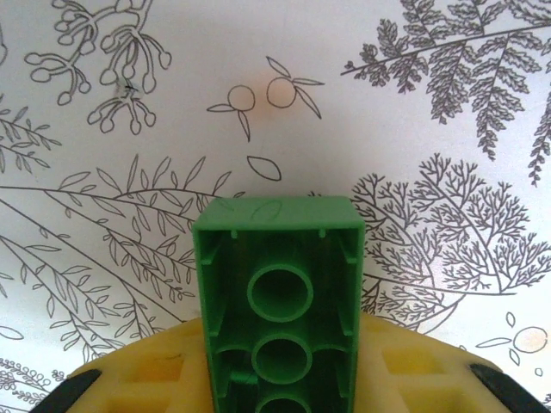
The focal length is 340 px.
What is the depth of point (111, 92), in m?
0.077
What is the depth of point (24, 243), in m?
0.088
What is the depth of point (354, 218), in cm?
6.5
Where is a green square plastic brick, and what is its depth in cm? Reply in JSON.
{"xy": [280, 260], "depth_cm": 6.7}
